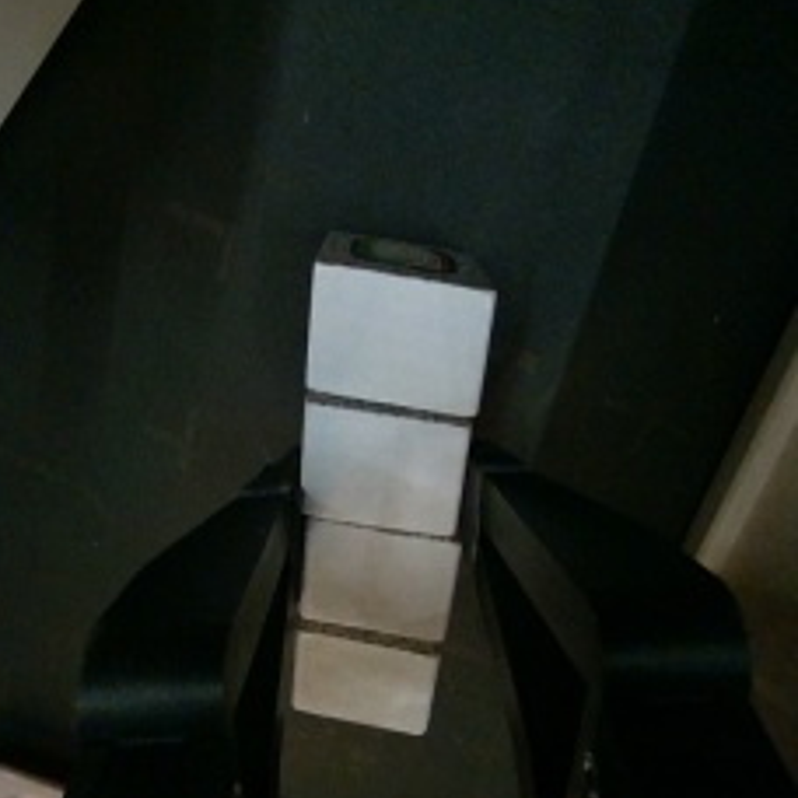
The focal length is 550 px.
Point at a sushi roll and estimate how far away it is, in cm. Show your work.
Pixel: (390, 428)
Endpoints: (302, 472), (461, 494)
Apparent size = sqrt((461 - 302)**2 + (494 - 472)**2) = 161 px
Actual size ~ 3.6 cm
Depth = focal length * actual size / apparent size = 550 * 3.6 / 161 = 12.3 cm
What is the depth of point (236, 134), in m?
0.146
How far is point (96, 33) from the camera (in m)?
0.142
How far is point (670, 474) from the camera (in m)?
0.161
